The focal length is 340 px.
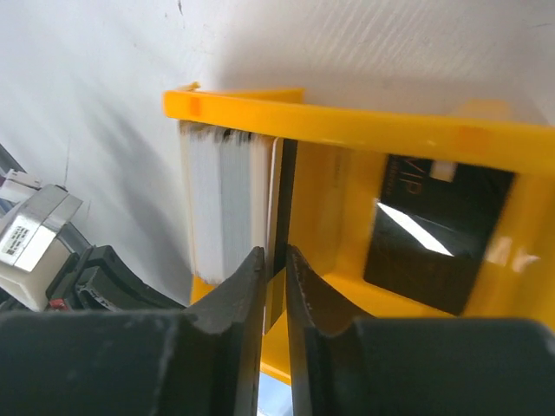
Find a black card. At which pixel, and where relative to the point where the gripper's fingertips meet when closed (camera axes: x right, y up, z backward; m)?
(434, 235), offset (0.075, 0.007, -0.009)

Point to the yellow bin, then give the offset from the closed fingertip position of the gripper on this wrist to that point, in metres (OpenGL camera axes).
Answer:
[390, 134], offset (0.030, 0.038, 0.062)

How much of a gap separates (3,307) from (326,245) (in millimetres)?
227

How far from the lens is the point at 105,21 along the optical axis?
0.239 meters

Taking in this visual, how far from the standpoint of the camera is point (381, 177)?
0.534ft

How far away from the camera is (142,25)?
0.222 m

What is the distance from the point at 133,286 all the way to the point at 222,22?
0.193 m

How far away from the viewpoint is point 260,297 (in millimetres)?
112

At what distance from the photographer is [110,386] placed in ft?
0.096

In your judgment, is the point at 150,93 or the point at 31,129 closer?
the point at 150,93

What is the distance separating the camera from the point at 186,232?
27.5cm

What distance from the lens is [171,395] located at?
0.033 metres

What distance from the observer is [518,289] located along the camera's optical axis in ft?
0.467

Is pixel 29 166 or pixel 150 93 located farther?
pixel 29 166

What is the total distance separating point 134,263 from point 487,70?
0.321 meters

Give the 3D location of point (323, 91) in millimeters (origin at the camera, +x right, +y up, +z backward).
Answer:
(23, 62, -173)

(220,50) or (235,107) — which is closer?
(235,107)

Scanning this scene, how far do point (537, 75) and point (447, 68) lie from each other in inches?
1.24

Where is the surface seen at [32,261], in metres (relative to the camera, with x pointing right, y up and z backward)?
(-0.147, -0.029, -0.200)
